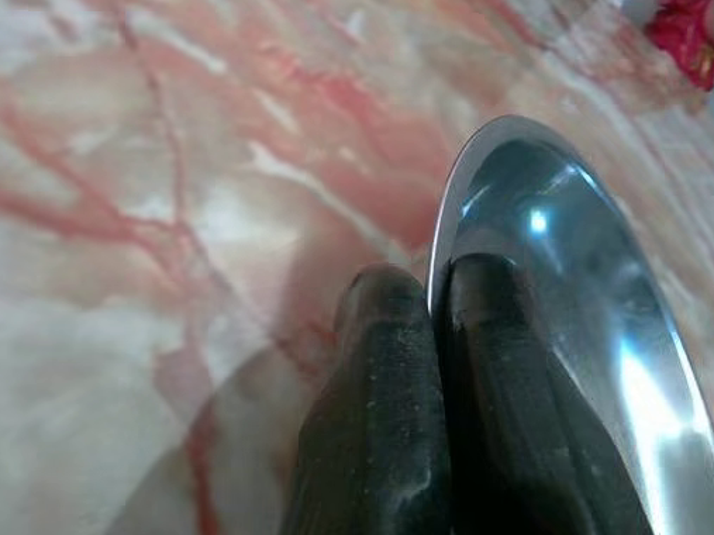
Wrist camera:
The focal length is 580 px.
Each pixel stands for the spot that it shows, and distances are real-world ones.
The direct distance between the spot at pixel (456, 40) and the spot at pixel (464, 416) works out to 0.302 m.
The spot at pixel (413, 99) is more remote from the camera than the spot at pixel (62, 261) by 0.130 m.
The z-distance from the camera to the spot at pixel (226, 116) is 0.176 m.
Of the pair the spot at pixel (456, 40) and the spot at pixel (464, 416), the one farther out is the spot at pixel (456, 40).
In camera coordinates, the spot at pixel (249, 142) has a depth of 0.176 m.
